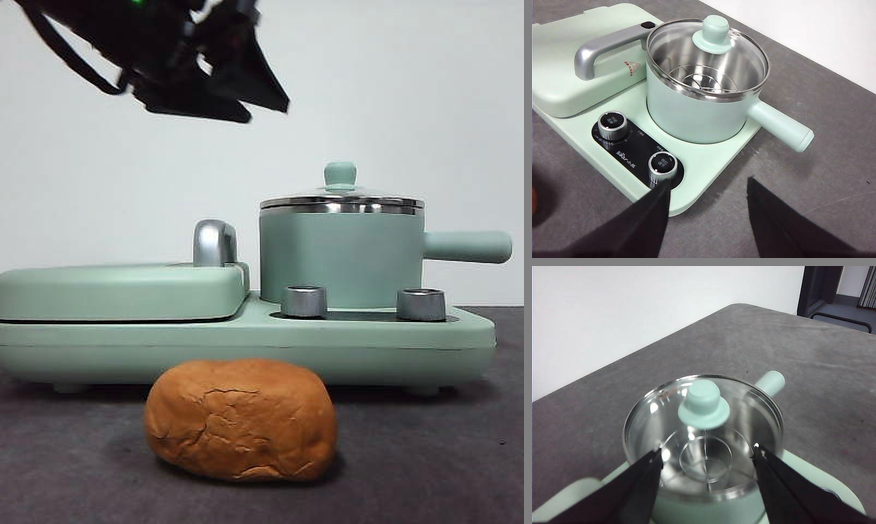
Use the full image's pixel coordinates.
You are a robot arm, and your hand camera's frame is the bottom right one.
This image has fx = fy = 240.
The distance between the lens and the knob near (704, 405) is 8 in.
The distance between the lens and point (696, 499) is 7 in.
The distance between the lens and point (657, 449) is 5 in.
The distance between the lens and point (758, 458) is 4 in.
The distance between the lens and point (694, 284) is 28 in.
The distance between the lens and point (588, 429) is 17 in.
